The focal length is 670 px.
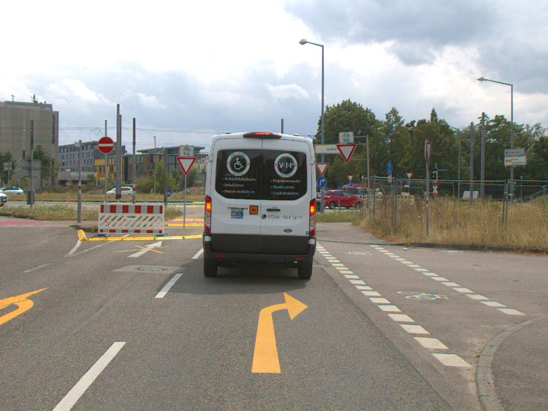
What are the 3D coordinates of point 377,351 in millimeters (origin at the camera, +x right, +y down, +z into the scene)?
(1015, 1365, 6701)

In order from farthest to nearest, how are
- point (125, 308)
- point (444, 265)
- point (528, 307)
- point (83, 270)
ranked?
1. point (444, 265)
2. point (83, 270)
3. point (528, 307)
4. point (125, 308)

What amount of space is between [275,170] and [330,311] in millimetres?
3000

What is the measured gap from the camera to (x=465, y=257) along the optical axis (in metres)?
17.7

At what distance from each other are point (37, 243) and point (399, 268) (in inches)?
423

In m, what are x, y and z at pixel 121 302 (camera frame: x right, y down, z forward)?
(-2.17, 1.32, 9.60)

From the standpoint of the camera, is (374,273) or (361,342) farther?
(374,273)

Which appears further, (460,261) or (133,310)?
(460,261)

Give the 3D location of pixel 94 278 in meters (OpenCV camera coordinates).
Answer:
(-3.19, 1.23, 11.94)

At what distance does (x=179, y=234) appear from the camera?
2327cm

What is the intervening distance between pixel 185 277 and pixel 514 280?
20.6 ft

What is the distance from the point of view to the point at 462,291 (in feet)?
37.8

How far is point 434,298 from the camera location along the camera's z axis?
1061 cm

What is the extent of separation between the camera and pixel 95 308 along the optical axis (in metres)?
8.87

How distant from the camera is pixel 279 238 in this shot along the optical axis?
11165mm

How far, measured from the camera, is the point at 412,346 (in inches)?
273

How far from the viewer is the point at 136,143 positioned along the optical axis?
30.9 metres

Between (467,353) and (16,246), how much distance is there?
49.0 feet

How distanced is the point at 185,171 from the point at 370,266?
14.0 m

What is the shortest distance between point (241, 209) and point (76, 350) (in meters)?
4.98

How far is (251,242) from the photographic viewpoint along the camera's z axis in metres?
11.1

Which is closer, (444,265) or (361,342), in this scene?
(361,342)

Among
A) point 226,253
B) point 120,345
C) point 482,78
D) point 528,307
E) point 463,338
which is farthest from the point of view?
point 482,78
